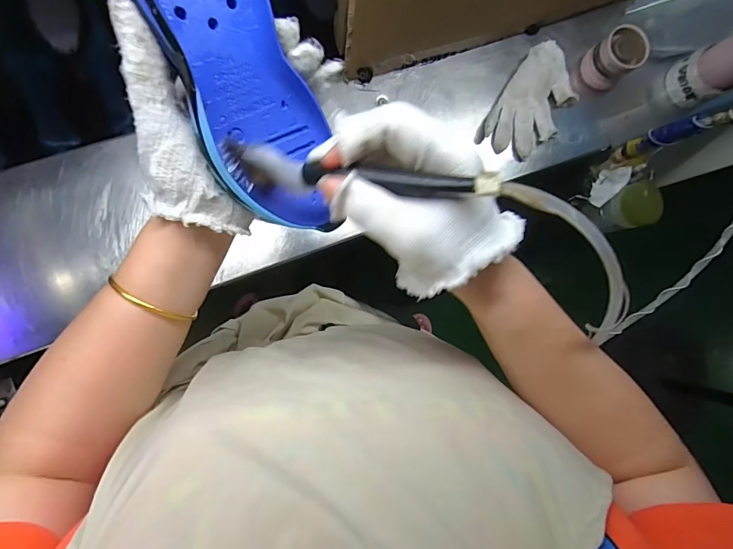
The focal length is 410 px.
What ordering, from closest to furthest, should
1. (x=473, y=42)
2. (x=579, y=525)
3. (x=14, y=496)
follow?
(x=579, y=525) → (x=14, y=496) → (x=473, y=42)

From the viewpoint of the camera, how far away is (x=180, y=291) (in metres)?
0.28

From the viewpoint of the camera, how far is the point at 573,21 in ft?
2.15

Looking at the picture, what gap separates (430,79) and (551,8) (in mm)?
221

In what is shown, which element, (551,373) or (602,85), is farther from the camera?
(602,85)

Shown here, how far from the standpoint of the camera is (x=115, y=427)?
0.26 m

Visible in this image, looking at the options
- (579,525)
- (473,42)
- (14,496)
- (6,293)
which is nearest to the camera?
(579,525)

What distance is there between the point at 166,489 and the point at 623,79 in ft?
2.66

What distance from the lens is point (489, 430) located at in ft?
0.69

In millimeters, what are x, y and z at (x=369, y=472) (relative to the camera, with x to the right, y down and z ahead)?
(1, 89, 182)

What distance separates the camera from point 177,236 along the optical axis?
0.27 m

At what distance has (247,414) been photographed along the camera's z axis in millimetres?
207

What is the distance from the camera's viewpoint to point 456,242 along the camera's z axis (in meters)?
0.22

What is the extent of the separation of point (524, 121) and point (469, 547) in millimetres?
619

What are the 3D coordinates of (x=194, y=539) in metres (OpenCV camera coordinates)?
(-0.066, 0.102, 0.157)

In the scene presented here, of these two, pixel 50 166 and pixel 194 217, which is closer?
pixel 194 217

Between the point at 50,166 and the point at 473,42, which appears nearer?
the point at 50,166

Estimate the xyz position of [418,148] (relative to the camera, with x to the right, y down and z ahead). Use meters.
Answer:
(0.027, -0.066, 0.212)

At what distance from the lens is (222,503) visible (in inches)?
6.57

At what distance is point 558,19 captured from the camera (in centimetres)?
64.8

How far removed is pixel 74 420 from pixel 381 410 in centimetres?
18.9

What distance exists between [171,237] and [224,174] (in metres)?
0.06
